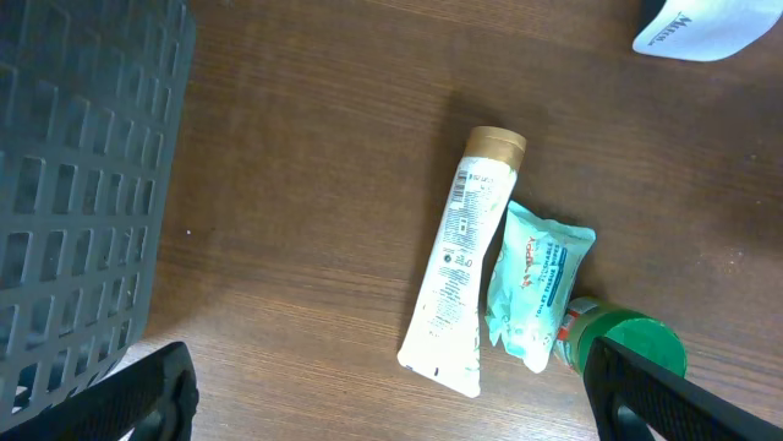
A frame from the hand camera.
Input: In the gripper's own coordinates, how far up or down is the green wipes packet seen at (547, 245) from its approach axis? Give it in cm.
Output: 8.6 centimetres down.
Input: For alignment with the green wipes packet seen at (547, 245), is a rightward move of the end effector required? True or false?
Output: True.
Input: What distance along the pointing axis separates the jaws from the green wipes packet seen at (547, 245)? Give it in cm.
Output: 20.9 centimetres.
